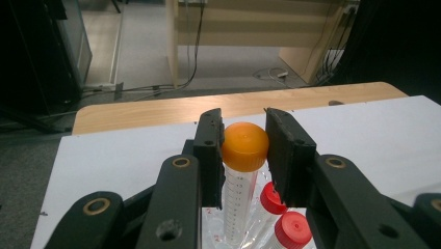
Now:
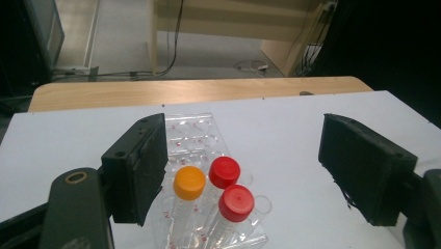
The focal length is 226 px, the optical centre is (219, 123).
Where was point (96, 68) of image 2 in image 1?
[121, 84]
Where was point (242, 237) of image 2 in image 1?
out of view
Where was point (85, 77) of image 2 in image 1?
[112, 93]
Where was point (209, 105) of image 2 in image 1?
[240, 120]
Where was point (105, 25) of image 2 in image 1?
[128, 42]
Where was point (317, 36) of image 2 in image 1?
[338, 40]
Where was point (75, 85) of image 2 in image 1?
[111, 106]
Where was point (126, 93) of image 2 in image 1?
[158, 112]
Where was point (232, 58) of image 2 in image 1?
[251, 67]
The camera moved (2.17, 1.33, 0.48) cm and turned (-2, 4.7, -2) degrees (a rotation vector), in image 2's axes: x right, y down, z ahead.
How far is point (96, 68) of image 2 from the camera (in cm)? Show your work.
In image 1: (121, 84)
Lens distortion: small
Corrected for the turn = (121, 84) rotated by (2, -4.7, 2) degrees = (99, 70)
Shift in x = 99 − 96 = 3 px, too small to triangulate
Depth ≈ 153.6 cm
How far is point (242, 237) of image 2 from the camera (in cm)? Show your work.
In image 1: out of view, so can't triangulate
Depth ≈ 17.8 cm
